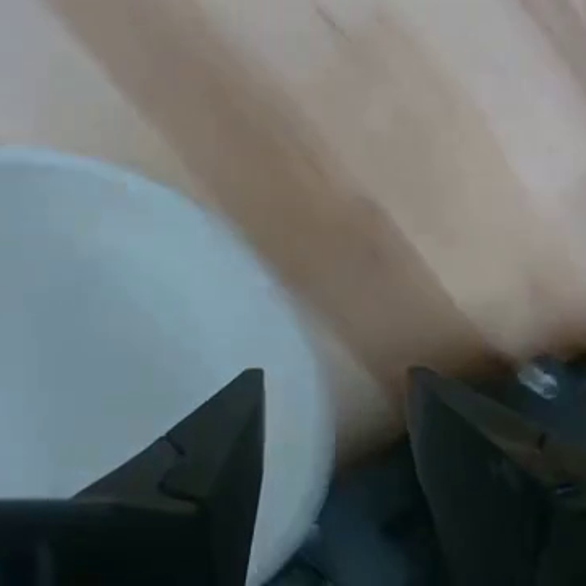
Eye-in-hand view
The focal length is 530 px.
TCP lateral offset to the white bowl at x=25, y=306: 110 millimeters left
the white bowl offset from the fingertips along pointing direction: 91 millimeters
